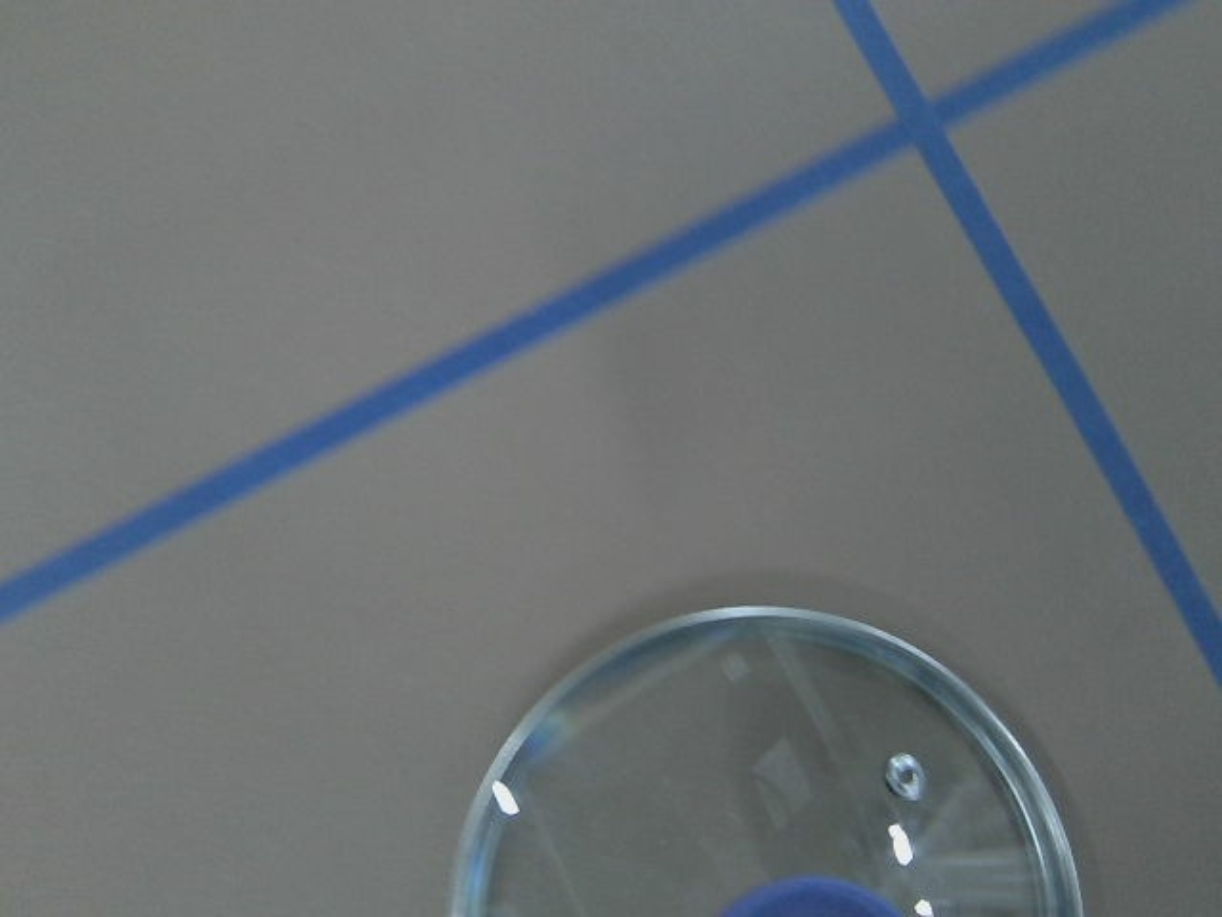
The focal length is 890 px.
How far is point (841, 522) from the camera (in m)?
0.264
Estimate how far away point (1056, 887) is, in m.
0.254
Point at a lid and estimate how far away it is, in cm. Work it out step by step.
Location: (753, 763)
Edge pixels: (495, 762), (1028, 762)
Size in the image = 1028 - 495 = 533 px
Physical size: about 15.5 cm
Distance from the camera = focal length * physical size / size in the image = 890 * 15.5 / 533 = 25.9 cm
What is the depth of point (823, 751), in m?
0.257
